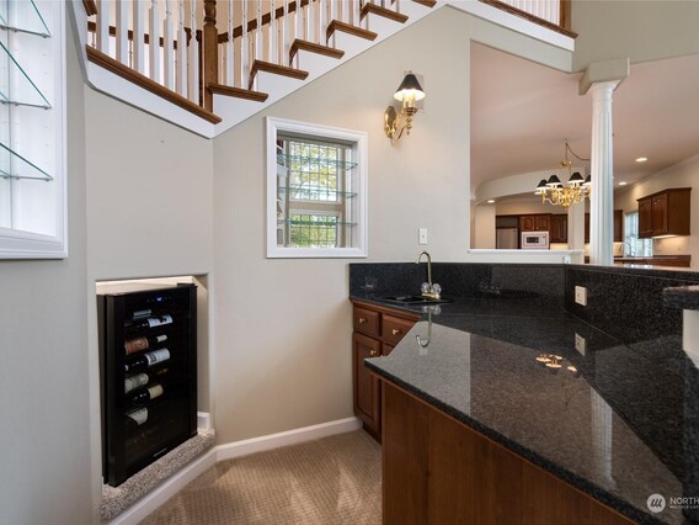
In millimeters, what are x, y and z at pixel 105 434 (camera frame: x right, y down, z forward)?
(-1116, 784, 1603)

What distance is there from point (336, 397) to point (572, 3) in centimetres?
396

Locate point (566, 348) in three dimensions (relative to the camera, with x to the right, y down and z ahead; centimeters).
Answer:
(69, 27, 114)

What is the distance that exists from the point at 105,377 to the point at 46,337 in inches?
25.0

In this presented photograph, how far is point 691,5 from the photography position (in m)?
2.90

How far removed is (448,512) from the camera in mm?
800

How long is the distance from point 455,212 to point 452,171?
0.32m

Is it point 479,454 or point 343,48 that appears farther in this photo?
point 343,48

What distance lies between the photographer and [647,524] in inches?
16.9

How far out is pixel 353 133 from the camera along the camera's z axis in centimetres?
246

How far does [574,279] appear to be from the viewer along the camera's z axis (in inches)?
68.1

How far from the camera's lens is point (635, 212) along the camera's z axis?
8742mm

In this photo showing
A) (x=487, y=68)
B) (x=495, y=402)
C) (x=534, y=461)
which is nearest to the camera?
(x=534, y=461)

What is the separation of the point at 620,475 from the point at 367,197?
2171 mm

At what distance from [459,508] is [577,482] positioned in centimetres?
36

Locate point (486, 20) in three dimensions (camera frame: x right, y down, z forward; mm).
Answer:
(1098, -1938, 2858)

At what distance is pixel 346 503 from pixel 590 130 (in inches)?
210

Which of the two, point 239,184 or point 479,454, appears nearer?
point 479,454

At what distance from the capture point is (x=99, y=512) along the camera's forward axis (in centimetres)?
144

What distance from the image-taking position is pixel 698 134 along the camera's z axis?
5.10 m

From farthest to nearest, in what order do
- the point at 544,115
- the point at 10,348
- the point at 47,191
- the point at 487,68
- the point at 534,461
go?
the point at 544,115 > the point at 487,68 > the point at 47,191 > the point at 10,348 > the point at 534,461

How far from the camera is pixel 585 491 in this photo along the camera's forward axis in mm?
490
